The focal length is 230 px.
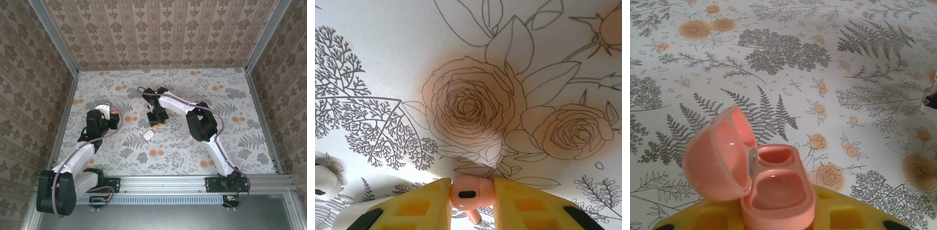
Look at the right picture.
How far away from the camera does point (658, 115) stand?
0.229m

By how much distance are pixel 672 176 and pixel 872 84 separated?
267mm

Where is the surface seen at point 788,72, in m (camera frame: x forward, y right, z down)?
(0.299, 0.006, -0.055)

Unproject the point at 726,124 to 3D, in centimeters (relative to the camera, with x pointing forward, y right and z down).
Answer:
(7.6, -1.9, 0.3)

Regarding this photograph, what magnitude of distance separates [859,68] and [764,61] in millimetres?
135

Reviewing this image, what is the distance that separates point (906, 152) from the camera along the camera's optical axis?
0.268 meters

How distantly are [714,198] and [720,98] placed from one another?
20.6cm

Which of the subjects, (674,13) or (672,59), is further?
(674,13)

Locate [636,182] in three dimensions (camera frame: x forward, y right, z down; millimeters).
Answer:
(192, -126, 58)

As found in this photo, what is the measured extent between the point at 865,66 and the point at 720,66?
20.3 centimetres

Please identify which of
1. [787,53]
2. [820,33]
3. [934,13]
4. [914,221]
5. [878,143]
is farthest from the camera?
[934,13]

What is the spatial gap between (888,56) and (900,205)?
0.229 meters

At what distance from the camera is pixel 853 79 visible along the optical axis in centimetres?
31.7

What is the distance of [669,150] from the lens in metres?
0.213

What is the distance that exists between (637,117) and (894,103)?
0.303 meters

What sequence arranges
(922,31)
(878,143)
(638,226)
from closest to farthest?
(638,226) < (878,143) < (922,31)

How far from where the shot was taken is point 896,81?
0.332 m

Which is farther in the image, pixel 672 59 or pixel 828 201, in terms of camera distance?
pixel 672 59

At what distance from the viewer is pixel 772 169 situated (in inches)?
2.96

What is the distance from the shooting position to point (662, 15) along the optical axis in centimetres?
31.3

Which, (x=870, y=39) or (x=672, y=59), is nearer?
(x=672, y=59)

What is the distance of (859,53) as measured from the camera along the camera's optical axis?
1.156 feet

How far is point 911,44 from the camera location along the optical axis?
394mm
